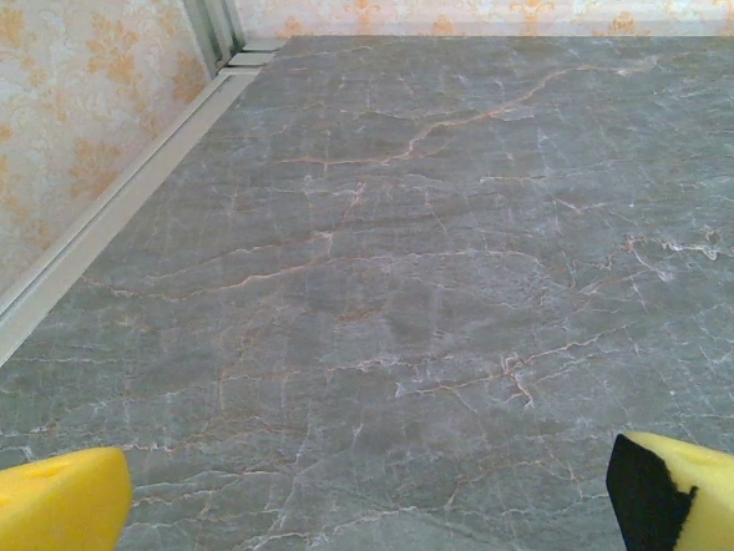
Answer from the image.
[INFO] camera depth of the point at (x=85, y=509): 0.080 m
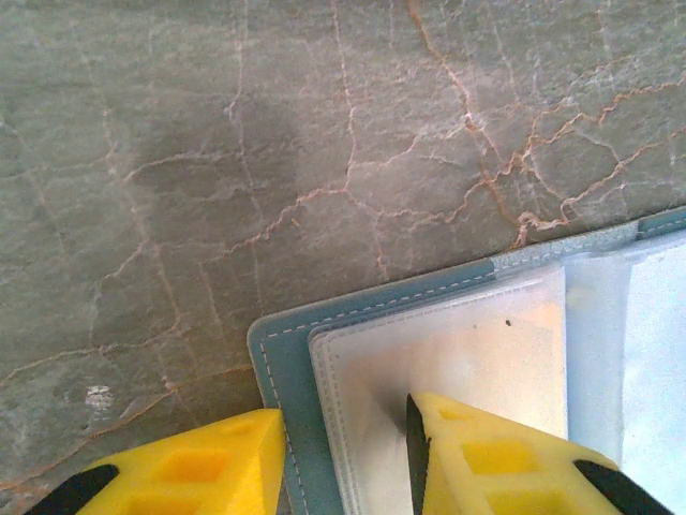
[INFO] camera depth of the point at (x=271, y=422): 0.082 m
